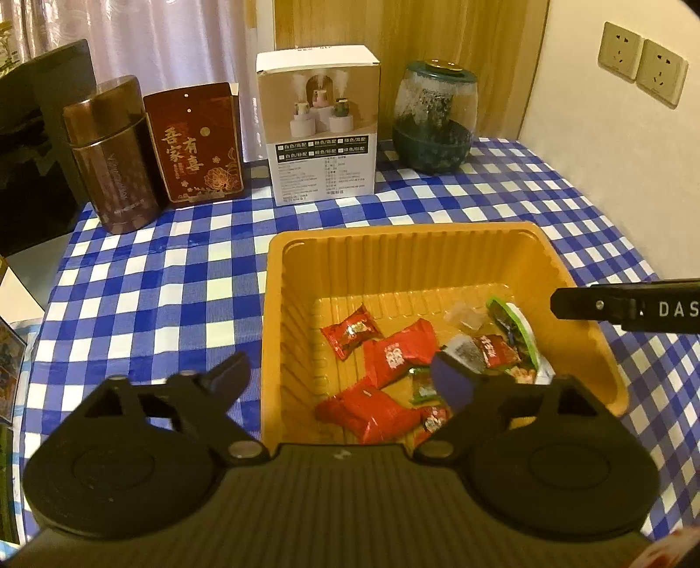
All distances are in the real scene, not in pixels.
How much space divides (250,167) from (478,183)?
0.358 m

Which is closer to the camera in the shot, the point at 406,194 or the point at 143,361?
the point at 143,361

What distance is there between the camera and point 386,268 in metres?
0.307

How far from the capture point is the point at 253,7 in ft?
1.791

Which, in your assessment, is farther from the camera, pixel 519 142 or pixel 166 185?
pixel 519 142

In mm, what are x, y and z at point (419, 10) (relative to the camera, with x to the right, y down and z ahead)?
(119, -407, 364)

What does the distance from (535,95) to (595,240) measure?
0.344m

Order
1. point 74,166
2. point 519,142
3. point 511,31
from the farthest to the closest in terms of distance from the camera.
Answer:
point 519,142, point 74,166, point 511,31

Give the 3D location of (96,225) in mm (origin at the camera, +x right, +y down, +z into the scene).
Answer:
(-366, -78, 384)

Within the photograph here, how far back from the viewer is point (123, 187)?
332 millimetres

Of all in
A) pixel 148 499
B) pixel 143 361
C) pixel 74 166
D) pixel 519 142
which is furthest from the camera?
pixel 519 142

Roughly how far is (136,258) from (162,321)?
4.39 inches

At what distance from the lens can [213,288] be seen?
1.050 ft

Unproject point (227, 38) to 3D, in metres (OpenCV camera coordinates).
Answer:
(-0.420, -0.880, 0.909)

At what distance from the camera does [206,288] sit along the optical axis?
12.58 inches

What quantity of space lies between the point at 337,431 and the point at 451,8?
1.937ft

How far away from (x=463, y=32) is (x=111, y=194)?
1.919 ft

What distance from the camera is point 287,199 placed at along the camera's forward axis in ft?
1.350

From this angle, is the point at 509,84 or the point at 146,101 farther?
the point at 509,84

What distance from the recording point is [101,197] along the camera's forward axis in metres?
0.326

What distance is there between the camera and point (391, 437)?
0.202 metres

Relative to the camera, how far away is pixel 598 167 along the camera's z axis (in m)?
0.425

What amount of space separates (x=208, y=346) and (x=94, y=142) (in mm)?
279
